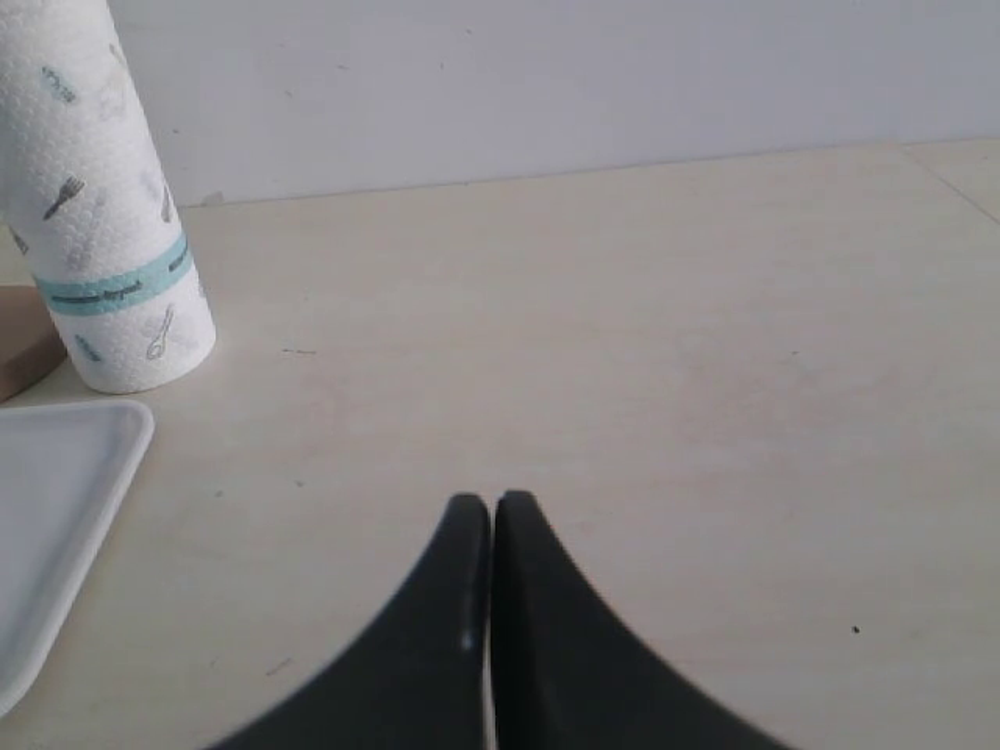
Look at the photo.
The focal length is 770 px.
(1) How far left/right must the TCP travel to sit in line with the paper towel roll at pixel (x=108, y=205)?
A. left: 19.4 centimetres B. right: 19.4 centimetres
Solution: A
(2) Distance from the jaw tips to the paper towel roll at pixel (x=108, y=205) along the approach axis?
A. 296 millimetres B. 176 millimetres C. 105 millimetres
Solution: A
